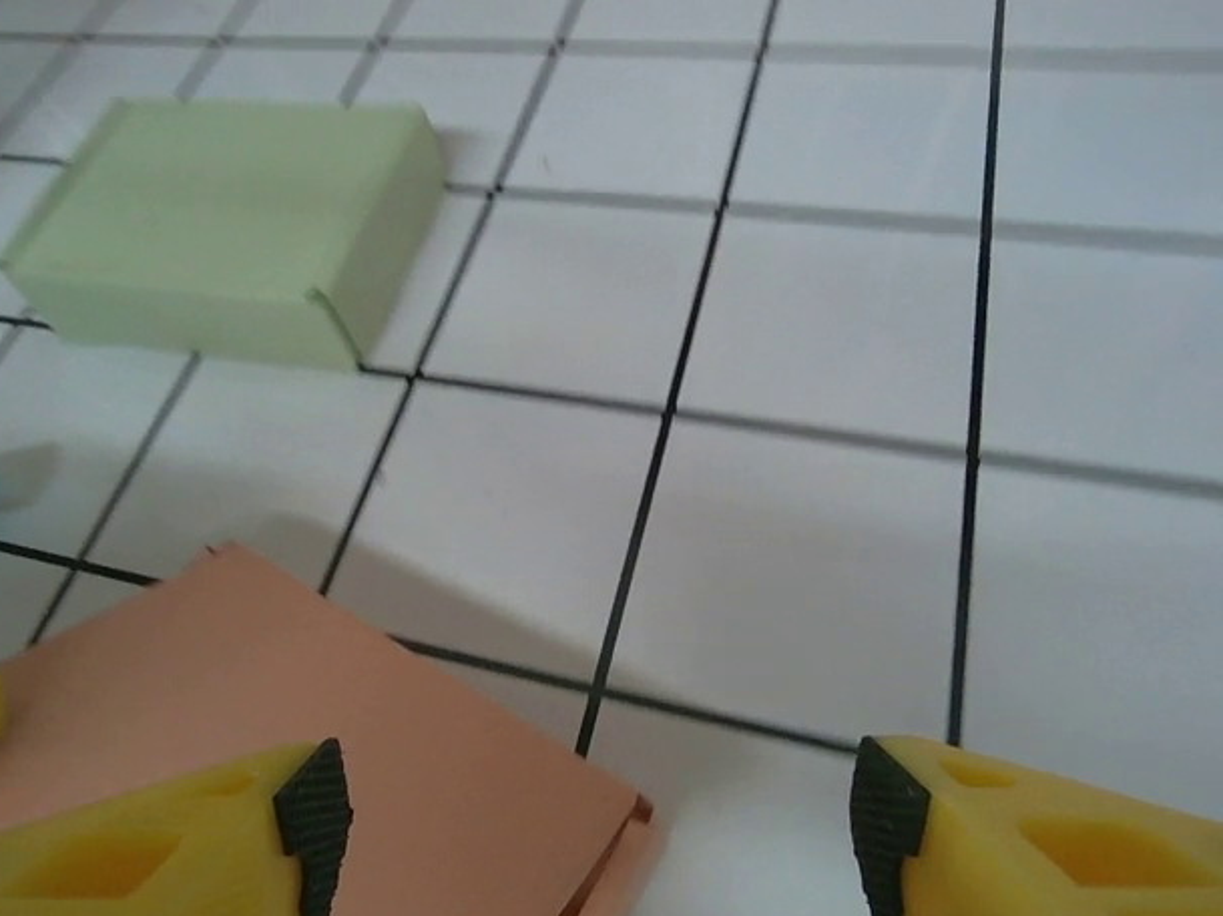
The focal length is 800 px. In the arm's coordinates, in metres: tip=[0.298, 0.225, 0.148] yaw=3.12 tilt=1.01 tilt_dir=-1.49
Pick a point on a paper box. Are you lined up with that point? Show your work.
Paper box: pixel (497, 852)
Where the gripper would land if lowered straight down: (681, 880)
Offset right in the image ≈ -0.039 m
Offset up in the image ≈ 0.003 m
Image right, in the arm's axes = (cos(yaw), sin(yaw)) = (cos(3.12), sin(3.12)) = (-1.000, 0.022)
Image up, in the arm's axes = (-sin(yaw), cos(yaw)) = (-0.022, -1.000)
Move = offset right × image right + offset up × image up = -0.039 × (-1.000, 0.022) + 0.003 × (-0.022, -1.000) = (0.039, -0.004) m
New position = tip + move = (0.298, 0.225) + (0.039, -0.004) = (0.337, 0.221) m
Distance to move = √(0.039² + (-0.004)²) = 0.039 m
Lined up (within 0.02 m)? 0.039 ≥ 0.02, so no
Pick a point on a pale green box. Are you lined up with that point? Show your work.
Pale green box: pixel (233, 230)
Where the gripper would land if lowered straight down: (681, 880)
Offset right in the image ≈ -0.150 m
Offset up in the image ≈ 0.223 m
Image right, in the arm's axes = (cos(yaw), sin(yaw)) = (cos(3.12), sin(3.12)) = (-1.000, 0.022)
Image up, in the arm's axes = (-sin(yaw), cos(yaw)) = (-0.022, -1.000)
Move = offset right × image right + offset up × image up = -0.150 × (-1.000, 0.022) + 0.223 × (-0.022, -1.000) = (0.145, -0.226) m
New position = tip + move = (0.298, 0.225) + (0.145, -0.226) = (0.443, -0.001) m
Distance to move = √(0.145² + (-0.226)²) = 0.269 m
Lined up (within 0.02 m)? 0.269 ≥ 0.02, so no
